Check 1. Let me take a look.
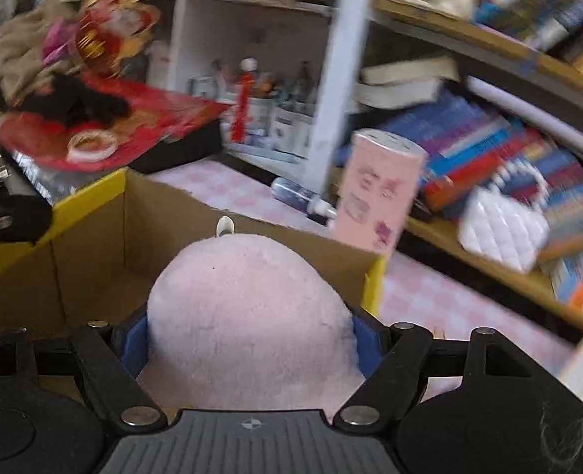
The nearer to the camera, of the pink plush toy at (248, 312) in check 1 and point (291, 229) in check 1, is the pink plush toy at (248, 312) in check 1.
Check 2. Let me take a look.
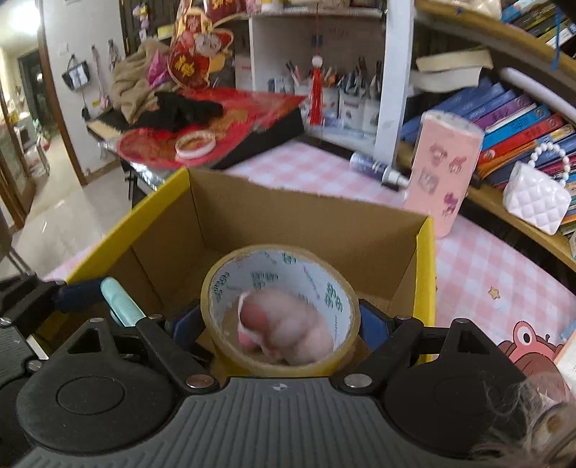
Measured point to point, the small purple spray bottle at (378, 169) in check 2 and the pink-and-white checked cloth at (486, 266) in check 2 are 250 mm apart.
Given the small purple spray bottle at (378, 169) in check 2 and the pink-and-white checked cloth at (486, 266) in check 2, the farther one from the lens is the small purple spray bottle.
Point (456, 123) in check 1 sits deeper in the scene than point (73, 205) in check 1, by 262 mm.
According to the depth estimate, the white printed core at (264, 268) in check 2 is 155 mm from the camera.
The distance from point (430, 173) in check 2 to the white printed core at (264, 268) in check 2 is 269 mm.
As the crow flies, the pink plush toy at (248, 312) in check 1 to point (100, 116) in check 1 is 633 mm.
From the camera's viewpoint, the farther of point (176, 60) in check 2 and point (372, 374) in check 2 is point (176, 60) in check 2.
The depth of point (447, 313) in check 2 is 263 mm.
